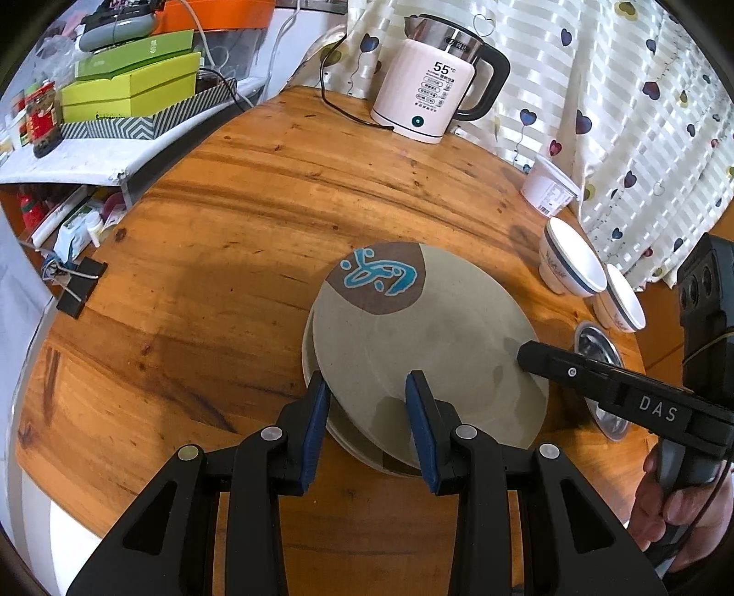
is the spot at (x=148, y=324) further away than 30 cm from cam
no
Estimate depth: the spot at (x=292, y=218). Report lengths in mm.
228 mm
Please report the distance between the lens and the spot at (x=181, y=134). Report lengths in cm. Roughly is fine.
29 cm
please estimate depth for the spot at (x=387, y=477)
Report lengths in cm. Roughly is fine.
14 cm
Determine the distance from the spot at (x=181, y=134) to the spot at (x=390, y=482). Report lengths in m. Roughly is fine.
0.47 m
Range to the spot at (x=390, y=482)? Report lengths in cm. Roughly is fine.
14 cm
